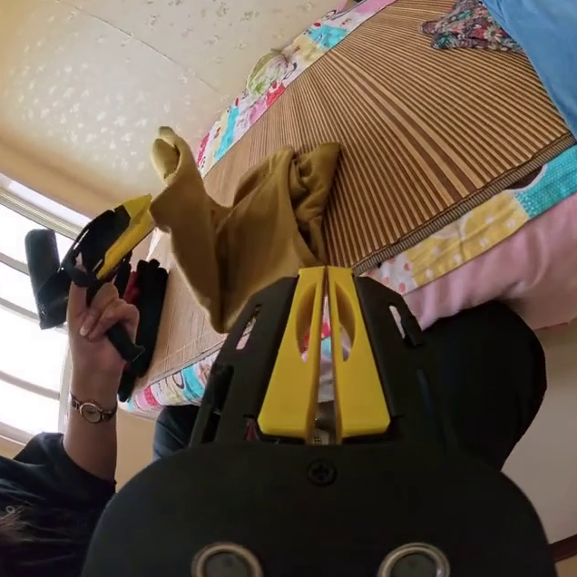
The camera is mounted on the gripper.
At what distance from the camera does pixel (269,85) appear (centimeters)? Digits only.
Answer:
104.1
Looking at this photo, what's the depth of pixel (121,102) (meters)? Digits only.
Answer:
1.331
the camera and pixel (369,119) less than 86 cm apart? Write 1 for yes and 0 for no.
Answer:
1
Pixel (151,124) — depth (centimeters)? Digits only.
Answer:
152.9
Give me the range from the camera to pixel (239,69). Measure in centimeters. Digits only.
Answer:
127.9
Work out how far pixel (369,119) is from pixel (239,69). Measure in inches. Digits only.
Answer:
59.4
